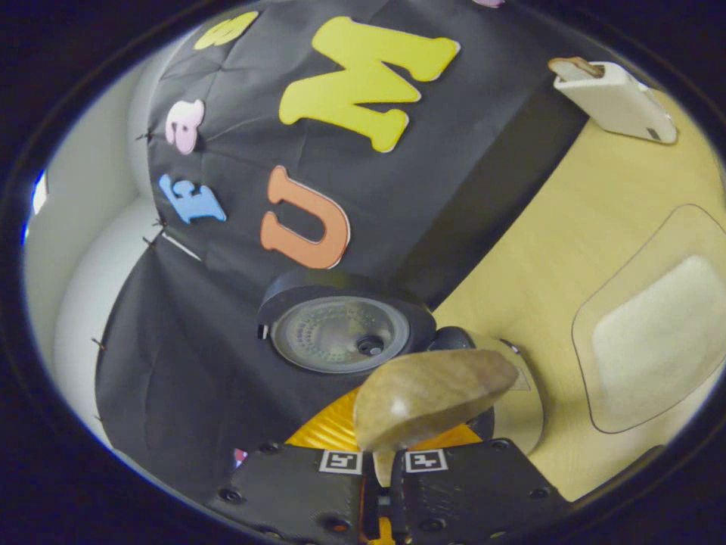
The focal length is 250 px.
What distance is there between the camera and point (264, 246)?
0.646 meters

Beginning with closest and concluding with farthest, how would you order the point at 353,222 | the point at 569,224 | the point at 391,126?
the point at 569,224 → the point at 391,126 → the point at 353,222

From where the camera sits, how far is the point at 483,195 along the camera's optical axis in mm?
505

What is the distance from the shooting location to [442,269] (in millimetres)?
674

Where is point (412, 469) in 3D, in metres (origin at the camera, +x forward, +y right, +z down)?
(0.054, 0.015, 0.071)

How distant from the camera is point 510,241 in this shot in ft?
1.661

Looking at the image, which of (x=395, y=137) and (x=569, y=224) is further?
(x=395, y=137)

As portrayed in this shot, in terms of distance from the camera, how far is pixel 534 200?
45.2 centimetres

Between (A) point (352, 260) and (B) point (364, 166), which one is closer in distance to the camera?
(B) point (364, 166)

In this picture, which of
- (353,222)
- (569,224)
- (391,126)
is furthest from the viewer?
(353,222)

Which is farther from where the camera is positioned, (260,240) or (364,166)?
(260,240)

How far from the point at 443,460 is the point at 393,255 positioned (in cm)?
60.4

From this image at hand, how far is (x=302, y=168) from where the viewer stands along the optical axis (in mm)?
519

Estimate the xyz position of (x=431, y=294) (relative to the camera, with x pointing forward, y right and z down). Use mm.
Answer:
(750, 212, 75)

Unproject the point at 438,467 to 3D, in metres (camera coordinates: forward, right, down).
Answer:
(0.054, 0.024, 0.071)

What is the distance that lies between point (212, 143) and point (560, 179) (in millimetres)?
795

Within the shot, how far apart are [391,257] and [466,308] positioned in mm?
251

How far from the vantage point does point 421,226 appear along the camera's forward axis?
0.583m

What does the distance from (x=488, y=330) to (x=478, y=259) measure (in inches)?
9.48

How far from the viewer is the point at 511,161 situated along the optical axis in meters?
0.430

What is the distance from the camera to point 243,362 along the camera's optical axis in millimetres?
712

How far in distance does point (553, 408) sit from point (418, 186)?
0.563m

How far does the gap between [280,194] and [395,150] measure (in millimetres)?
293
